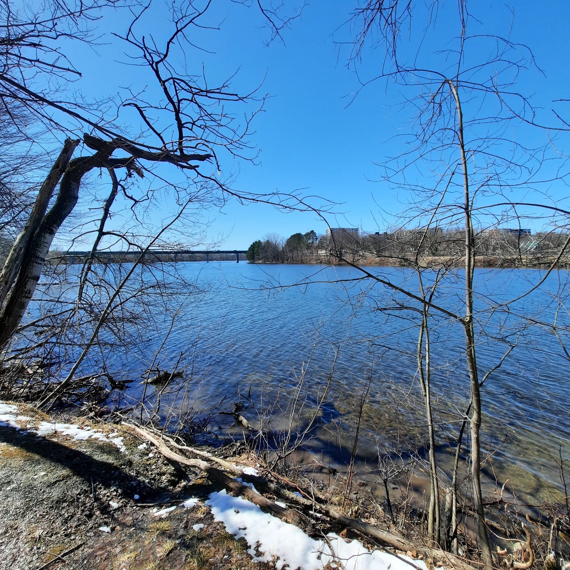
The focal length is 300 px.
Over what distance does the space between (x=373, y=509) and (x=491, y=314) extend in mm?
3848

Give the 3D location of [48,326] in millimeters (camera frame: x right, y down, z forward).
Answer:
(-4256, 739, 5434)

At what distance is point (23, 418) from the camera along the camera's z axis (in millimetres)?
4422

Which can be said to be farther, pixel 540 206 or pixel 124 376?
pixel 124 376

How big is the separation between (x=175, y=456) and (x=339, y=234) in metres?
3.42

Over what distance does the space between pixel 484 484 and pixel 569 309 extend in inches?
199

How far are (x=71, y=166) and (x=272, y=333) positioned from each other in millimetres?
12463

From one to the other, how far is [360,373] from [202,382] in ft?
18.3

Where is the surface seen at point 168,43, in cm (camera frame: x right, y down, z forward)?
(-89, -184, 231)

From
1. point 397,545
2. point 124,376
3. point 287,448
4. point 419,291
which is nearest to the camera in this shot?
point 397,545

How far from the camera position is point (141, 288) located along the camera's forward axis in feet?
19.1

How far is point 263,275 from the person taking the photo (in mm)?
30953

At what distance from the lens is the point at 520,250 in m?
2.28

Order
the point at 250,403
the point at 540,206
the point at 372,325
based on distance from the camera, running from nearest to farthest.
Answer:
the point at 540,206 → the point at 250,403 → the point at 372,325

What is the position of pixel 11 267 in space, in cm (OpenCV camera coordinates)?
(-361, -23, 398)

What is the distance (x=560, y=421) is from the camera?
7.79 meters

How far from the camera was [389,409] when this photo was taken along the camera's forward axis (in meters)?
8.47

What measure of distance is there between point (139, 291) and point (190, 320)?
1186 cm

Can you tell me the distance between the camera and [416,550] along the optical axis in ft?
8.62

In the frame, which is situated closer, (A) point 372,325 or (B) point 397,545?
(B) point 397,545

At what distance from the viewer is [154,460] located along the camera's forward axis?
12.3 ft

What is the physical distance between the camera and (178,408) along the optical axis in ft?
28.0

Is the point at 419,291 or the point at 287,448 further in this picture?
the point at 287,448
